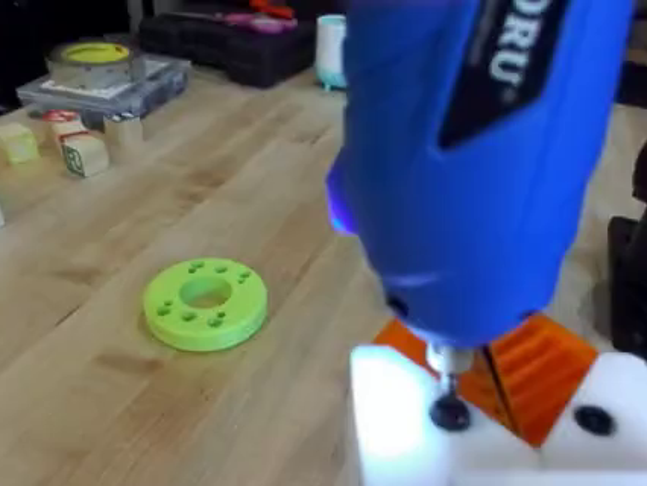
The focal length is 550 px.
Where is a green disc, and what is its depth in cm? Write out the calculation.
Location: (204, 301)
Endpoints: (143, 305), (266, 305)
Size in pixels = 266 - 143 = 123 px
Actual size ≈ 8.6 cm
Depth = focal length * actual size / size in pixels = 550 * 8.6 / 123 = 38.5 cm
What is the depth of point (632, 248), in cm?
45.9
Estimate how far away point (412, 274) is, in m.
0.094
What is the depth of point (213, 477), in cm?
30.9
